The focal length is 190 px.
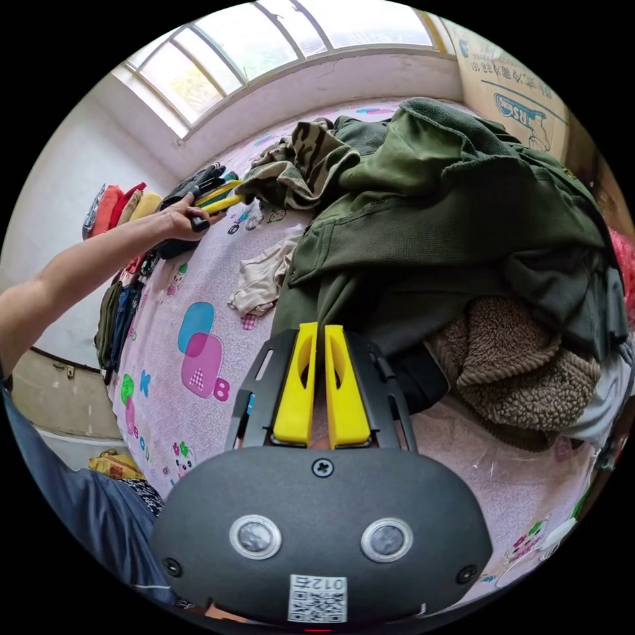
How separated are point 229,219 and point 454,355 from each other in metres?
0.73

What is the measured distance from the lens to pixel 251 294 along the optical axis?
0.35 meters

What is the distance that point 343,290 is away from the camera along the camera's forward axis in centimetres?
20.2

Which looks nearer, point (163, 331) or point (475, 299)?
point (475, 299)

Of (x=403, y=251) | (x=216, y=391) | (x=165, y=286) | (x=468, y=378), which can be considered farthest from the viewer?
(x=165, y=286)

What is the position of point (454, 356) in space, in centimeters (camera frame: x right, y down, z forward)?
(13.3, 3.3, 15.3)

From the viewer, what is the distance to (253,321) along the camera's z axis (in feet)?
1.17

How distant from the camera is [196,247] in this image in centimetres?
58.3

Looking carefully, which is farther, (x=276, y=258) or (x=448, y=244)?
(x=276, y=258)

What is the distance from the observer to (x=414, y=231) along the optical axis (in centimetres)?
16.6

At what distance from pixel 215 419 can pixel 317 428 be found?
0.736 feet

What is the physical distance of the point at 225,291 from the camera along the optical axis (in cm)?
42.1

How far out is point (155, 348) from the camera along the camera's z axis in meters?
0.48

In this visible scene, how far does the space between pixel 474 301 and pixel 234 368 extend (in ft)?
1.28

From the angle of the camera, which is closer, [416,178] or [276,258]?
[416,178]

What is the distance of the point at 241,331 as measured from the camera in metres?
0.36

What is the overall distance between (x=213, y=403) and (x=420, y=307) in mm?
406

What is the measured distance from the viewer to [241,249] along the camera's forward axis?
456mm

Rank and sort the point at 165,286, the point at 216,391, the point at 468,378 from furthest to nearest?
the point at 165,286 > the point at 216,391 > the point at 468,378

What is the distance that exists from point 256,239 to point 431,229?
1.403ft

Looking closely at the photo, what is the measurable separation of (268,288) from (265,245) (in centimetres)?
14.7

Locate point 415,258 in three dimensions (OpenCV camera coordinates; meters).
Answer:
(0.096, -0.064, 0.167)

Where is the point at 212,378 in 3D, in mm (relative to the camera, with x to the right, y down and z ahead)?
(-231, 120, 350)
